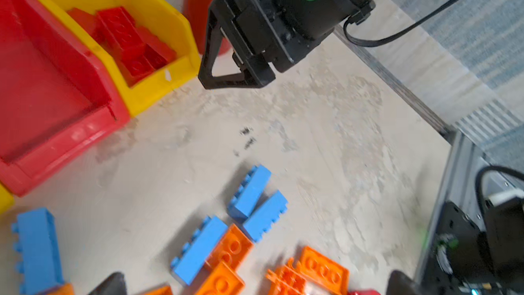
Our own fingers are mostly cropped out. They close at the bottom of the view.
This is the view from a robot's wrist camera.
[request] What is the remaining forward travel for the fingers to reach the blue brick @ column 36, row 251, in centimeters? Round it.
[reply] 10 centimeters.
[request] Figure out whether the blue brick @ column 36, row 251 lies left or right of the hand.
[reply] Left.
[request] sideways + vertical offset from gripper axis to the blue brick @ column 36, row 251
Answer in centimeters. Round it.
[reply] Left: 18 centimeters; down: 9 centimeters.
